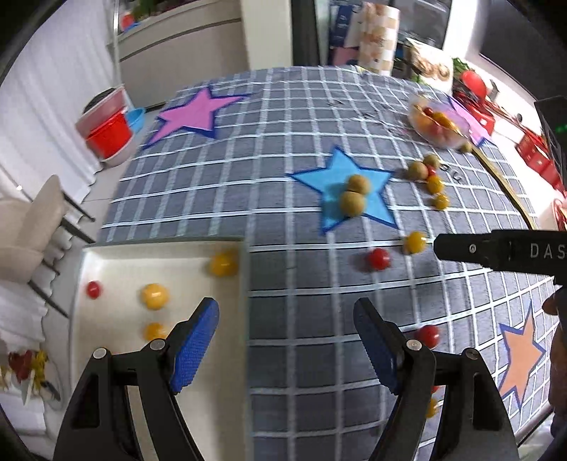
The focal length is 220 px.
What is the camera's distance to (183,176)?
0.838 ft

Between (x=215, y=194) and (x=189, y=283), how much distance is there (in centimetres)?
10.6

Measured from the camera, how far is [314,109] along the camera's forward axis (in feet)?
1.022

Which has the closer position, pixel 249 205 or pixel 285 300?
pixel 285 300

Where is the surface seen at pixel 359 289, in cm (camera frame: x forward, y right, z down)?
(18.2, 6.5, 4.2)

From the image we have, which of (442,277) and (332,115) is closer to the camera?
(442,277)

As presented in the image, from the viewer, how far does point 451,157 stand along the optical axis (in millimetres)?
259

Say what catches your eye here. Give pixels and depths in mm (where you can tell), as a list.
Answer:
- grey checked tablecloth (284, 149): 266 mm
- white tray (117, 262): 200 mm
- chair (32, 227)

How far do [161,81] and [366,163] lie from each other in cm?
185.2

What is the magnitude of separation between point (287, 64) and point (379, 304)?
142.3 centimetres

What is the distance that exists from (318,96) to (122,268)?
410 mm

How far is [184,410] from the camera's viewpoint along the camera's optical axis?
133 mm

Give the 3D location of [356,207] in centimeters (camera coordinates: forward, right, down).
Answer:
(20.0, 6.7, -3.3)

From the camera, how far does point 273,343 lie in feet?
0.543

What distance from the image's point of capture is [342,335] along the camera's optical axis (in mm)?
165

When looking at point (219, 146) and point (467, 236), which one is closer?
point (467, 236)

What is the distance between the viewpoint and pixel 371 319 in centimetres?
9.0

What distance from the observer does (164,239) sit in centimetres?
17.8
